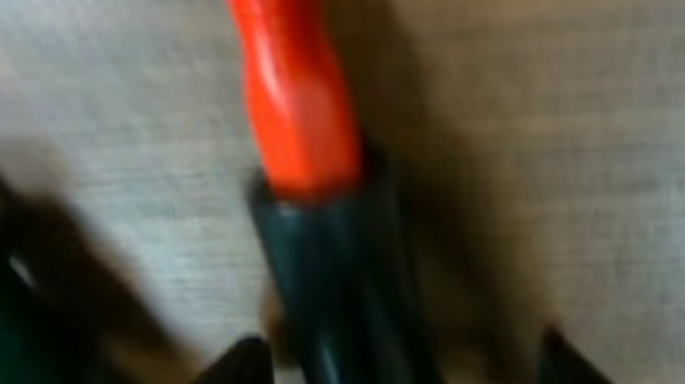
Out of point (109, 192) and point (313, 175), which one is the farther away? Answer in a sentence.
Comparing how far point (109, 192) and point (313, 175) are from the camera, the farther is point (109, 192).

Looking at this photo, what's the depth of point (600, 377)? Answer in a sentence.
The depth at point (600, 377) is 77 millimeters.

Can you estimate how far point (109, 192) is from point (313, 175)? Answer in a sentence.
In the real scene, point (313, 175) and point (109, 192) are separated by 37 millimeters, point to point.

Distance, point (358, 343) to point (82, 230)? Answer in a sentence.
The distance of point (358, 343) from point (82, 230) is about 46 millimeters.

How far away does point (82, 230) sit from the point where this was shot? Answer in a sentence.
The depth of point (82, 230) is 96 millimeters.

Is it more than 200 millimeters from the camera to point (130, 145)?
No

